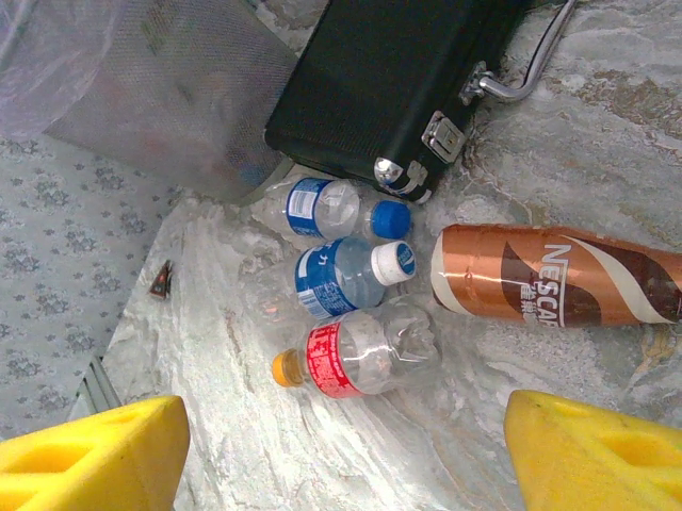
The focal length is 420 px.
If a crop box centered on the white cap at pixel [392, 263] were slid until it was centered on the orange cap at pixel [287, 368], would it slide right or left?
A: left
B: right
A
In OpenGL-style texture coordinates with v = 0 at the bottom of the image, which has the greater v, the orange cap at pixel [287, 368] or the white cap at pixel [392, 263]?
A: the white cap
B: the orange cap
A
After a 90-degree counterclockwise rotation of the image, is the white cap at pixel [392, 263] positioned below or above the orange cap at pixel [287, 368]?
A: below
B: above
B
